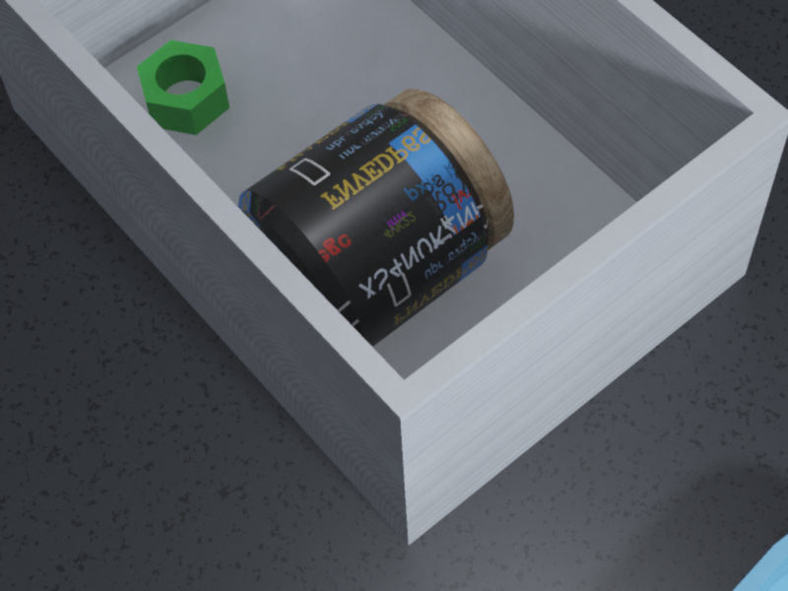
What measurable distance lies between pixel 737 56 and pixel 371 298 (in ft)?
0.838

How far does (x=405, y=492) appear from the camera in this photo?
2.034 feet

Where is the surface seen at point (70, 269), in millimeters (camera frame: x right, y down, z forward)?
(-149, -12, 740)

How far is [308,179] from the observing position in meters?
0.656

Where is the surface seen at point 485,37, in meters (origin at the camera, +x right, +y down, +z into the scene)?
(0.044, -0.124, 0.770)

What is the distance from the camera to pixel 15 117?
2.578 feet

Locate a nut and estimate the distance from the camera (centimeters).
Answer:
(180,69), 78.2 centimeters

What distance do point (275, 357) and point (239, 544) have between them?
0.265 feet

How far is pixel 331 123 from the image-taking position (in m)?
0.774

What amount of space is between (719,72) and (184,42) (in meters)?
0.272

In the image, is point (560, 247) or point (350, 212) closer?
point (350, 212)

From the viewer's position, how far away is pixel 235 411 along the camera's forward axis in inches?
27.59

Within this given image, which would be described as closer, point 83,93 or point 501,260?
point 83,93

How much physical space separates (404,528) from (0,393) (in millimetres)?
193

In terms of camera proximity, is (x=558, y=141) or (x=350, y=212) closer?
(x=350, y=212)

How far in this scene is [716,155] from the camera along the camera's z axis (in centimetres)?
61.6

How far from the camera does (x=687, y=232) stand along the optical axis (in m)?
0.635

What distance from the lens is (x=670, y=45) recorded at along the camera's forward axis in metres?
0.645
